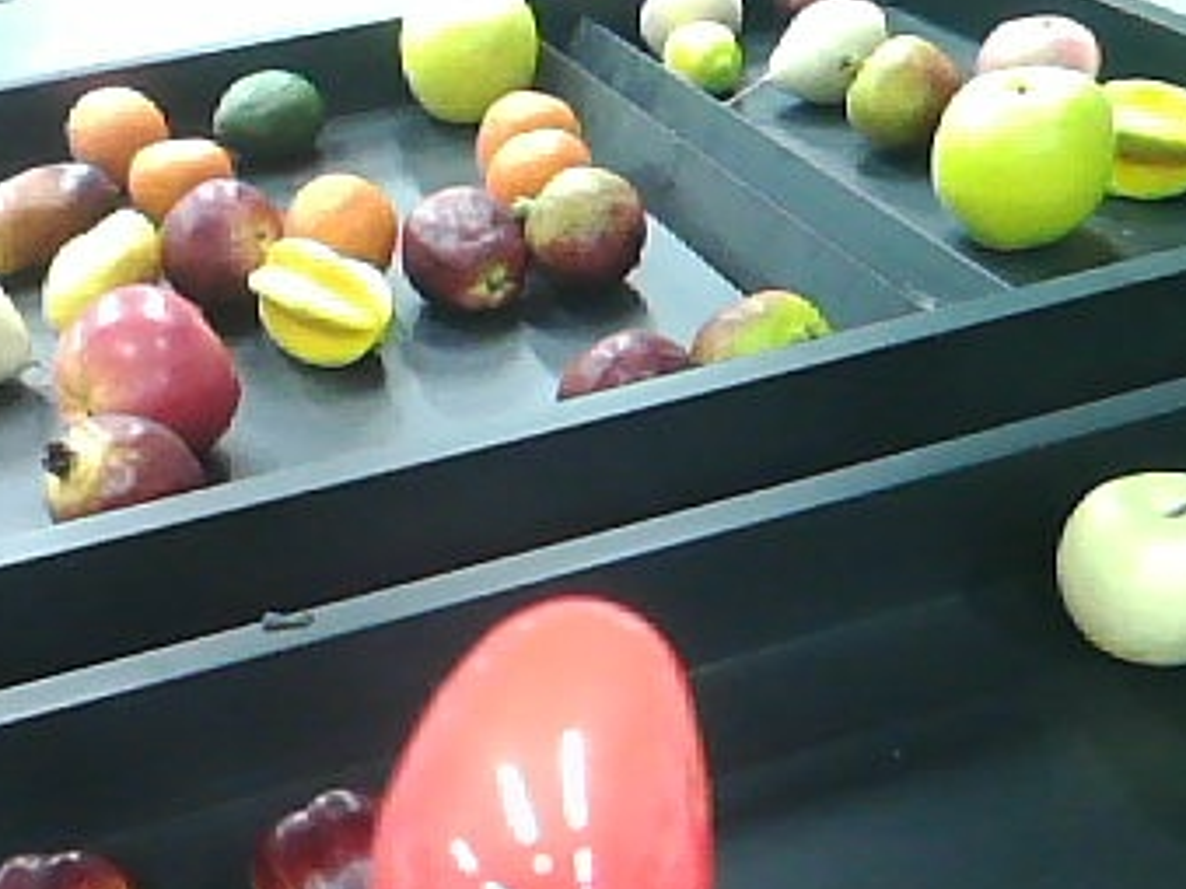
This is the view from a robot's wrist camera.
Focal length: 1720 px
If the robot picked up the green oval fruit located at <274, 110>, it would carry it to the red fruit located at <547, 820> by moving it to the right in the frame.
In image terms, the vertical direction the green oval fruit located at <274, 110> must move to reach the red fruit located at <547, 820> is down.
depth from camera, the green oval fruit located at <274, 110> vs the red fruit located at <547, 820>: farther
